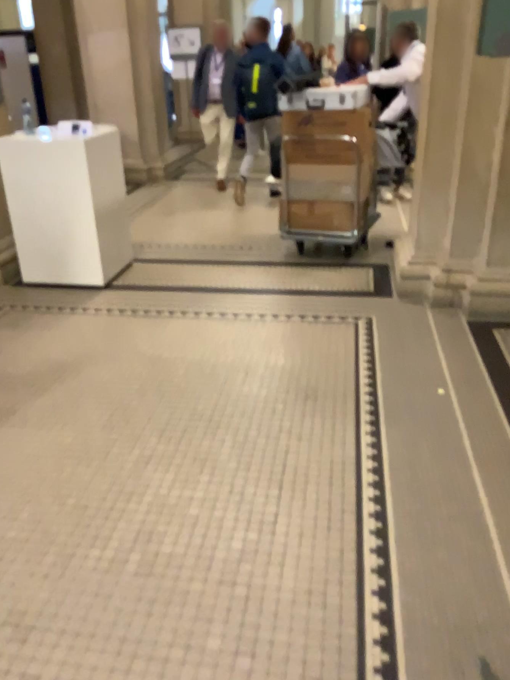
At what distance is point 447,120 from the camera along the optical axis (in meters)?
3.40

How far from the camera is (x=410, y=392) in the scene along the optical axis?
2789 mm

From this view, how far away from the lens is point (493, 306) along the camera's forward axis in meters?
3.40

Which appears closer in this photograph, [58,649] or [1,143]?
[58,649]

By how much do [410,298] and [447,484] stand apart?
1.86 meters

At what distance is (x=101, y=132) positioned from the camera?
407 centimetres

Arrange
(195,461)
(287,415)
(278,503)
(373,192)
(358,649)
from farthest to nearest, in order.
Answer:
(373,192) > (287,415) > (195,461) > (278,503) > (358,649)

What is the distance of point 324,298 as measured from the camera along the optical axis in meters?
3.94

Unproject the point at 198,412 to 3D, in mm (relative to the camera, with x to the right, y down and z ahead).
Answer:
(-249, 320, 2677)

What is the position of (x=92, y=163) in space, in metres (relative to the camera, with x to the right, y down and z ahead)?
(-1.05, -1.14, 3.88)

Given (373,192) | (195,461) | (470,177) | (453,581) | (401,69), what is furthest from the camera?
(373,192)

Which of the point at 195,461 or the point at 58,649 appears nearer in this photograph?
the point at 58,649

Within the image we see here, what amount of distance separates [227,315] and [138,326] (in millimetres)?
540

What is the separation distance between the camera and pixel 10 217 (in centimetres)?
409

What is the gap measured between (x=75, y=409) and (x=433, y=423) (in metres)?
1.56

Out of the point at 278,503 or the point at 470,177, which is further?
the point at 470,177

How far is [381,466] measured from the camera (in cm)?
230

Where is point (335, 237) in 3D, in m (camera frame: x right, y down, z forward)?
(0.60, -0.76, 4.47)

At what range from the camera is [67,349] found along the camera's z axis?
3291 millimetres

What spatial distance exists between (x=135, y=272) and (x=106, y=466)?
2.35 metres

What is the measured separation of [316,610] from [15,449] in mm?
1389

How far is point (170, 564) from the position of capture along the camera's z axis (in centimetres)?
188

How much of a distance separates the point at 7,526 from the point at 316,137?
3226 mm
